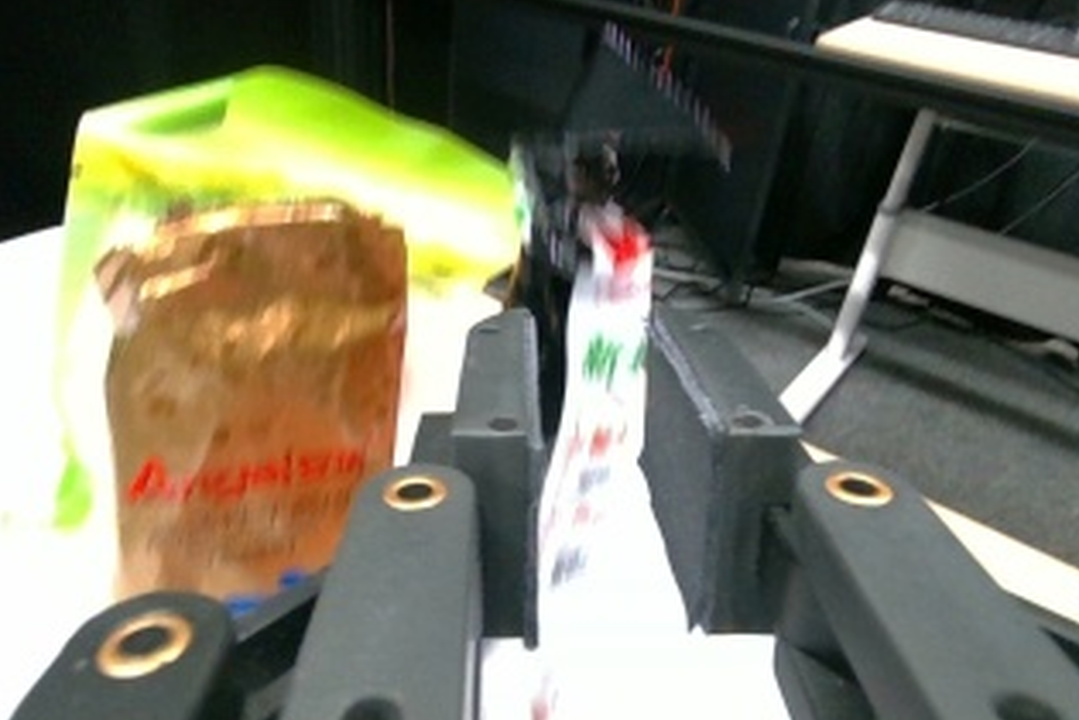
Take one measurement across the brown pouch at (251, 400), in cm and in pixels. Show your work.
True size: about 7.8 cm
Endpoints: (109, 409), (399, 391)
Size in pixels = sqrt((399 - 109)^2 + (409 - 391)^2) = 291 px
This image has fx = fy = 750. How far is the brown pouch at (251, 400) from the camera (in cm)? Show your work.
Distance from the camera = focal length * true size / size in pixels = 750 * 7.8 / 291 = 20.1 cm
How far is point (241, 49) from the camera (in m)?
1.424
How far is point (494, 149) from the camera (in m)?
1.659
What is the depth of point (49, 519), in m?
0.266
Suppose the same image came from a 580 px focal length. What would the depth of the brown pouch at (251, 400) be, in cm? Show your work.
Distance from the camera = focal length * true size / size in pixels = 580 * 7.8 / 291 = 15.5 cm
